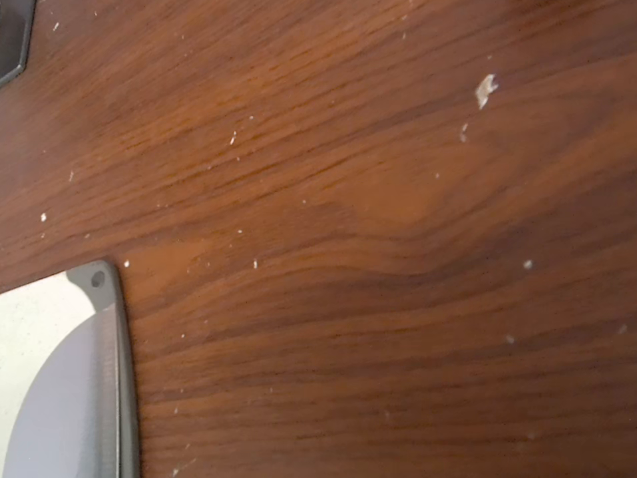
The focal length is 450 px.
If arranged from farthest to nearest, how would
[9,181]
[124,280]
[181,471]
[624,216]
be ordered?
[9,181]
[124,280]
[181,471]
[624,216]

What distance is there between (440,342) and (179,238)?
0.114 metres

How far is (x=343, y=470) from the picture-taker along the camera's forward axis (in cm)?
13.7

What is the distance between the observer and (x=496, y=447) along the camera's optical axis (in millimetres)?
126

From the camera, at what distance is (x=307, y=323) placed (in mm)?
157

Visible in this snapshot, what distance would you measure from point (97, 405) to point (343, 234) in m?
0.122

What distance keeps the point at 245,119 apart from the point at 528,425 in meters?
0.147

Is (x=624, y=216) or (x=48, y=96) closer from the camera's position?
(x=624, y=216)

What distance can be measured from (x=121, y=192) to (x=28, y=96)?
0.137 meters

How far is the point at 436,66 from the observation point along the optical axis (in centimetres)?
16.8

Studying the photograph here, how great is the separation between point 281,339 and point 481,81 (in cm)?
10.4

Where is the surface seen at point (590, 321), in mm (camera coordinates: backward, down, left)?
(-128, 21, -69)

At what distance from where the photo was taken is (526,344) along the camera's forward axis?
0.131 m

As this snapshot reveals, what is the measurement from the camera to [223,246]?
18.0 centimetres

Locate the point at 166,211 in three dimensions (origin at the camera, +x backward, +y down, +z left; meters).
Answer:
(-0.200, -0.012, 0.071)

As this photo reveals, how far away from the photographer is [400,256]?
15.2 centimetres

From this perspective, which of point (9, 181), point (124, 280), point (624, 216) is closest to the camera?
point (624, 216)

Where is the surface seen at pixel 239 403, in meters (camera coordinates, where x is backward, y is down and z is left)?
(-0.157, 0.056, 0.029)

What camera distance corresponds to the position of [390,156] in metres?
0.164

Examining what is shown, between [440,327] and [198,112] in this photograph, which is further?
[198,112]

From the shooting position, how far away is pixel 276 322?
0.528 ft

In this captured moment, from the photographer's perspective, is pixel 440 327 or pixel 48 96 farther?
pixel 48 96

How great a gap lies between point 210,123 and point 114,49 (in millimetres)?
102
